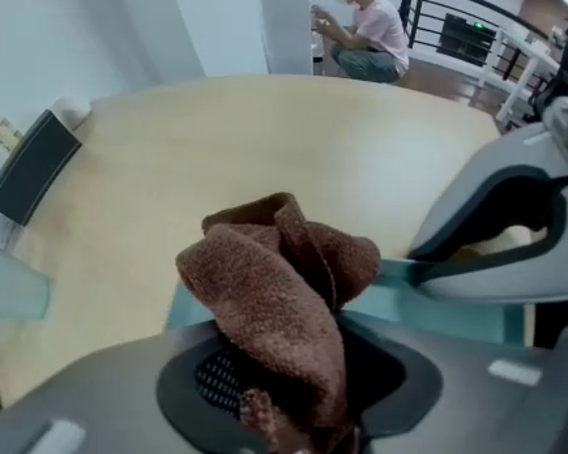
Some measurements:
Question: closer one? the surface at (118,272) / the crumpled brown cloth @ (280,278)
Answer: the crumpled brown cloth @ (280,278)

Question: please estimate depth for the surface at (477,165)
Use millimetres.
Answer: about 80 millimetres

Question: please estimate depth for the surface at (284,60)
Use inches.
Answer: about 44.1 inches

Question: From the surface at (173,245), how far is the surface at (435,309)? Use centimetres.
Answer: about 20.0 centimetres

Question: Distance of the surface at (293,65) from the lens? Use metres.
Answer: about 1.149 metres

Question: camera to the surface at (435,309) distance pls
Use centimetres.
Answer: about 10.3 centimetres

